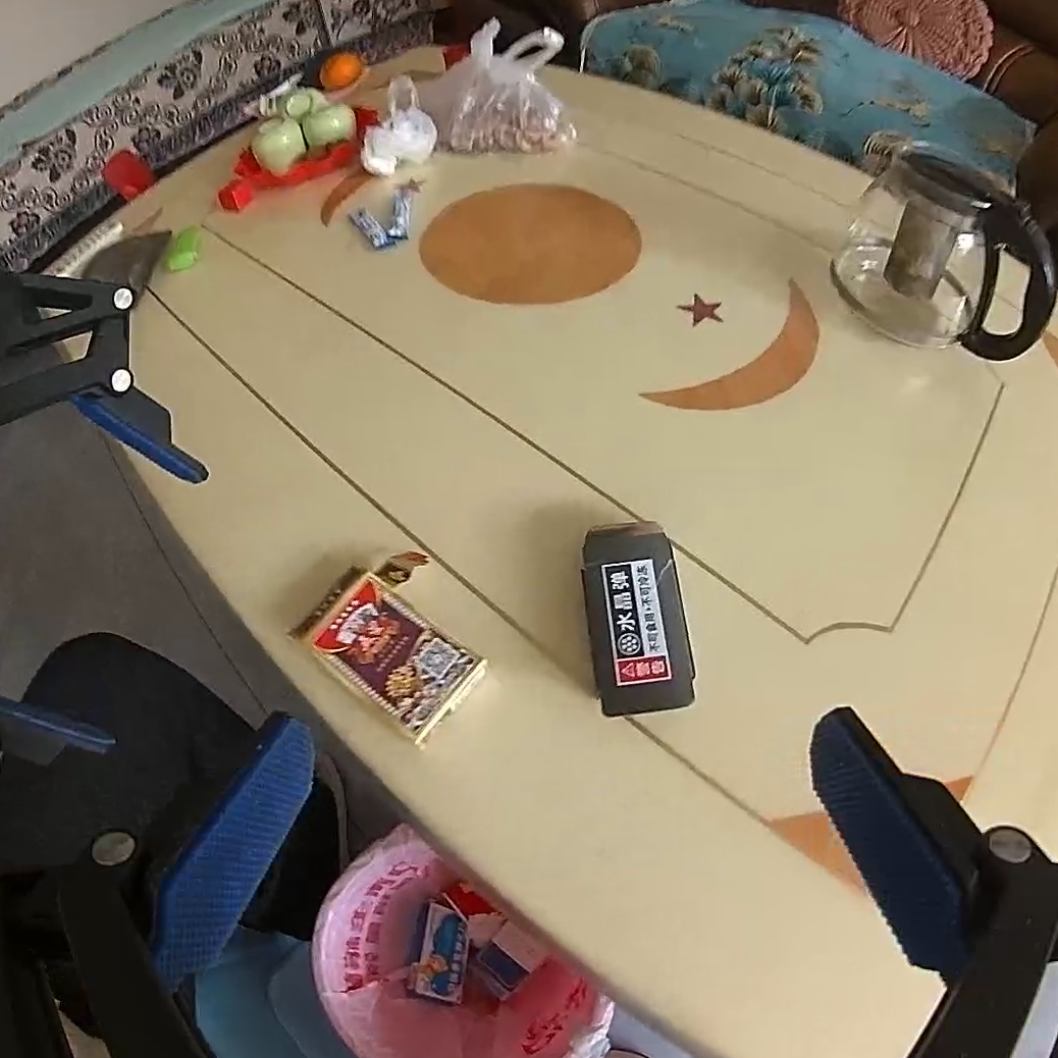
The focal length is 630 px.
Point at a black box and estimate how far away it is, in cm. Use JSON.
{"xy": [632, 590], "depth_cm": 33.1}
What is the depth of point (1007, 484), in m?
0.383
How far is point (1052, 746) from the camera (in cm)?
29.4
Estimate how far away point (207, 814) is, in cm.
7.4
